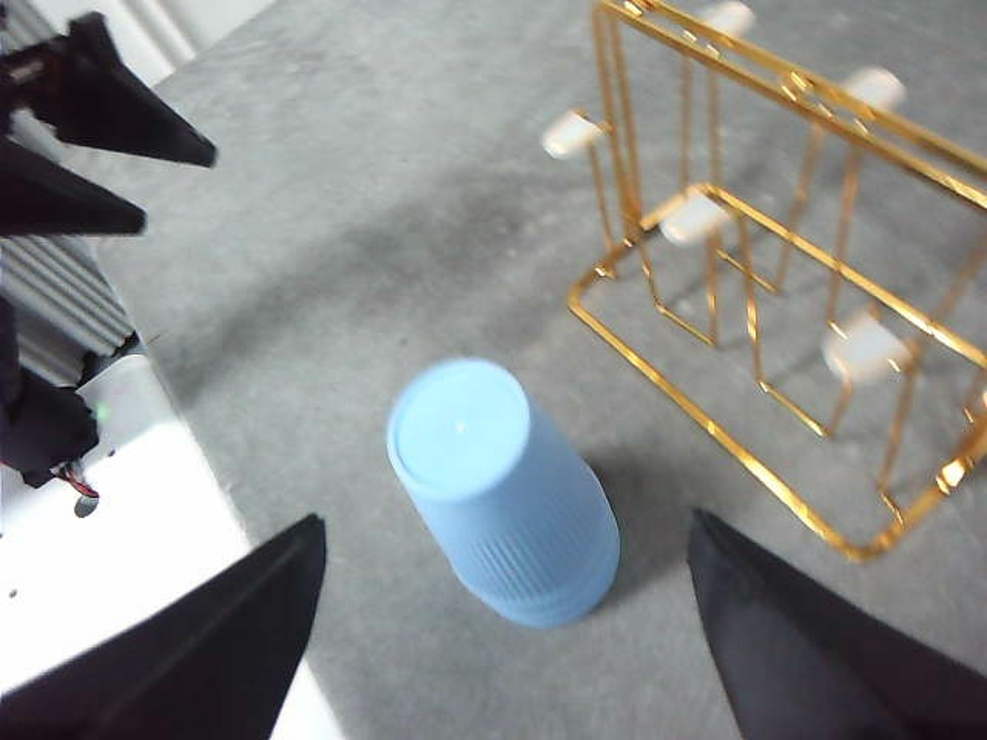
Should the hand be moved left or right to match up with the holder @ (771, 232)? Right
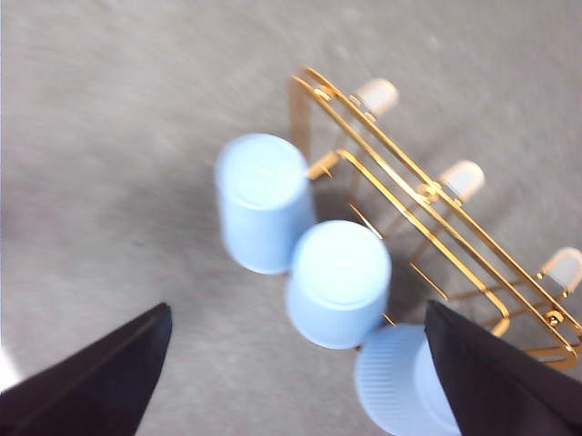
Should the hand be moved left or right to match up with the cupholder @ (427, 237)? Right
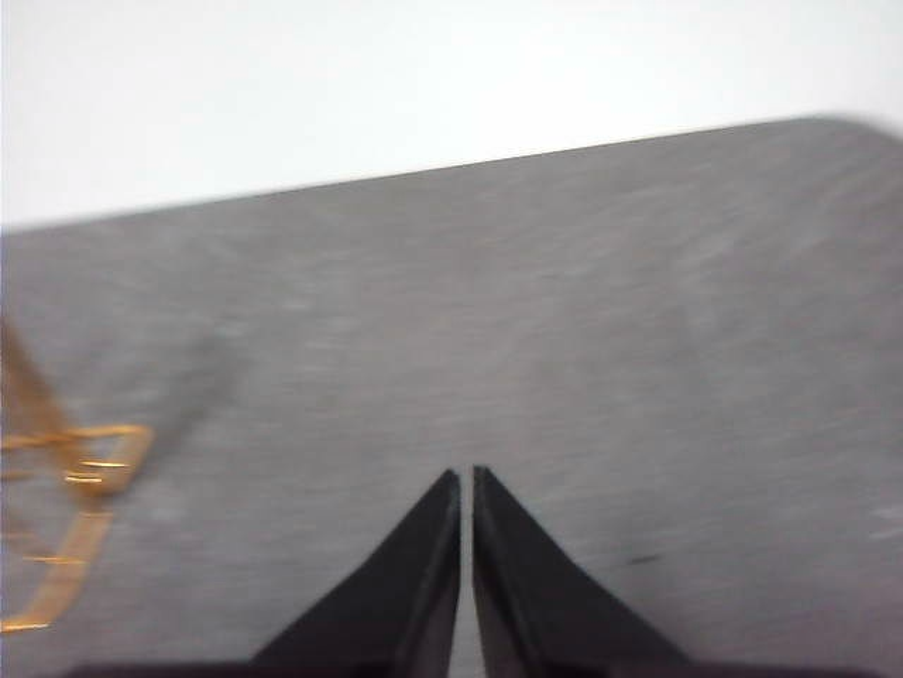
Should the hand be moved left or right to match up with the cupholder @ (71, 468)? Left
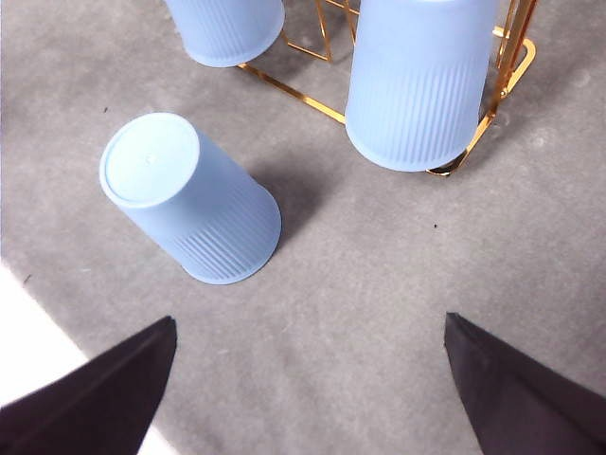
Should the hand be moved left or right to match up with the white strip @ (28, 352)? Left
